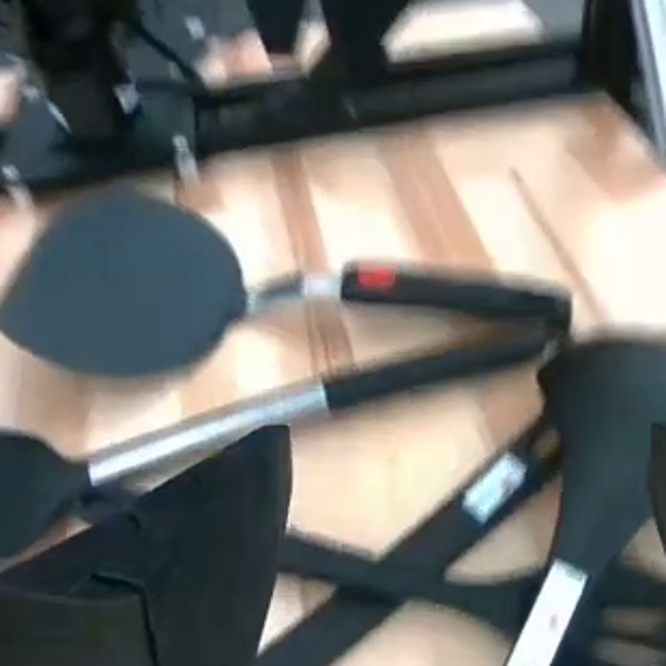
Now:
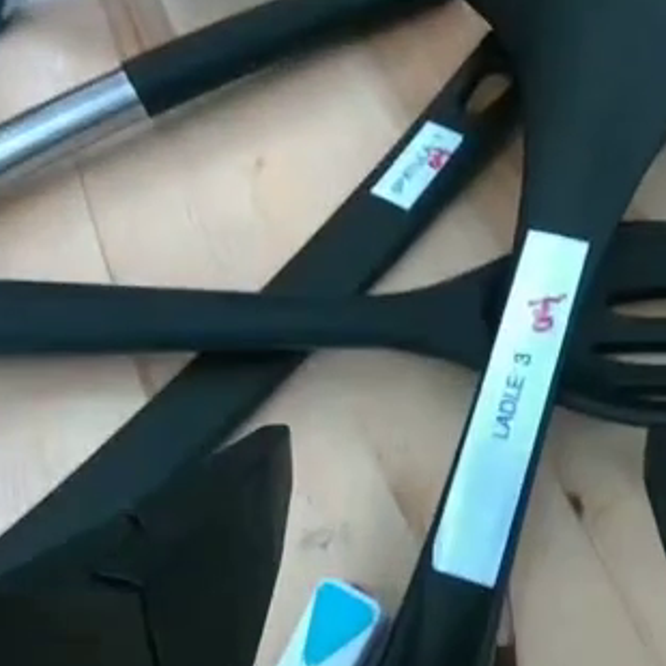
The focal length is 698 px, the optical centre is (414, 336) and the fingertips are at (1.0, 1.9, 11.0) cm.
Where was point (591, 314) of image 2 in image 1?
[588, 613]
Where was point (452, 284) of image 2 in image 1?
[504, 585]
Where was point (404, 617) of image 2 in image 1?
out of view
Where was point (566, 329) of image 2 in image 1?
[564, 631]
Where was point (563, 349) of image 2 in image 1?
[562, 642]
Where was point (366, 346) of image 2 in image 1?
[444, 604]
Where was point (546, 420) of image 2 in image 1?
out of view
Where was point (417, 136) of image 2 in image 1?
[496, 465]
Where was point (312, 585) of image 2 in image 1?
out of view
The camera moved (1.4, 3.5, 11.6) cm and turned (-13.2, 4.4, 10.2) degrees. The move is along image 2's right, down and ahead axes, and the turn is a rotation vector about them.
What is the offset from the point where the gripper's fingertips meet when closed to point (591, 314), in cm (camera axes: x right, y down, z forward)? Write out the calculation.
In image 1: (588, 613)
Lens distortion: small
Without the rotation = (588, 613) rotated by (13.2, -4.4, -10.2) degrees = (553, 410)
Parallax in y = 410 − 314 = 96 px
Pixels from centre = 410 − 336 = 74 px
Depth = (focal length × move down − pixels from centre × move ahead) / parallax = (698 × 3.5 − 74 × 11.6) / 96 = (2443 − 858.4) / 96 = 1584.6 / 96 = 16.5 cm
Right of the camera = (x − centre x) × depth / focal length = (591 − 414) × 16.5 / 698 = 4.2 cm
Down from the camera = (y − centre y) × depth / focal length = (314 − 336) × 16.5 / 698 = -0.5 cm
From the fingertips = (right, down, depth) − fingertips = (4.2, -0.5, 16.5) − (1.0, 1.9, 11.0) = (3.2, -2.4, 5.5) cm
Would closing now pinch that exact spot? no
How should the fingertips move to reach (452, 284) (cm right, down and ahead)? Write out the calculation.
In image 1: (504, 585)
Lens distortion: small
Without the rotation = (504, 585) rotated by (13.2, -4.4, -10.2) degrees = (473, 400)
Parallax in y = 400 − 284 = 116 px
Pixels from centre = 400 − 336 = 64 px
Depth = (focal length × move down − pixels from centre × move ahead) / parallax = (698 × 3.5 − 64 × 11.6) / 116 = (2443 − 742.4) / 116 = 1700.6 / 116 = 14.7 cm
Right of the camera = (x − centre x) × depth / focal length = (452 − 414) × 14.7 / 698 = 0.8 cm
Down from the camera = (y − centre y) × depth / focal length = (284 − 336) × 14.7 / 698 = -1.1 cm
From the fingertips = (right, down, depth) − fingertips = (0.8, -1.1, 14.7) − (1.0, 1.9, 11.0) = (-0.2, -3.0, 3.7) cm
Would closing now pinch that exact spot? no
